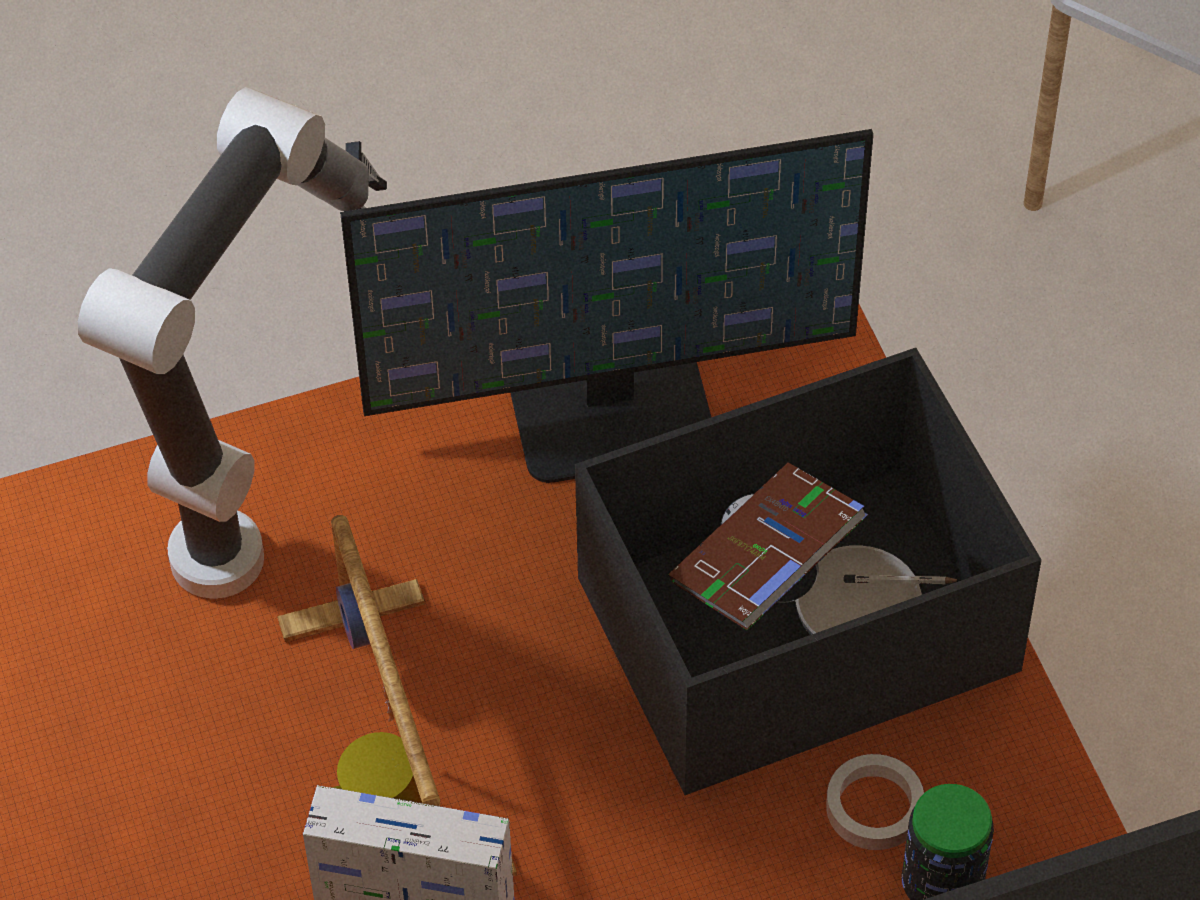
<question>Please determine whether the jar at (946, 841) is closer to the camera than the spot at (6, 261).</question>
<answer>Yes</answer>
<question>Can you tell if the book at (767, 545) is more than 7.5 ft away from the camera?</question>
<answer>Yes</answer>
<question>Which one is deeper in the image, the pencil at (898, 579) or the spot at (163, 58)? Tell me briefly.</question>
<answer>The spot at (163, 58) sits farther back.</answer>
<question>I want to know how far the spot at (855, 564) is from the camera. Tell me briefly.</question>
<answer>Estimated at 12.0 ft.</answer>
<question>What is the distance between the jar at (946, 841) and the pencil at (898, 579), measured point to point? Tell me briefly.</question>
<answer>Straight line: 1.2 ft.</answer>
<question>Is the spot at (1045, 599) nearer to the camera than the spot at (372, 630), or the other way round? Tell me briefly.</question>
<answer>the spot at (372, 630)</answer>
<question>distance camera the spot at (802, 500)
Tell me briefly.</question>
<answer>Roughly 11.5 ft from the viewpoint.</answer>
<question>Based on this photo, what's the distance between the spot at (163, 58) and the book at (767, 545)? Tell me briefly.</question>
<answer>Somewhere around 6.5 ft.</answer>
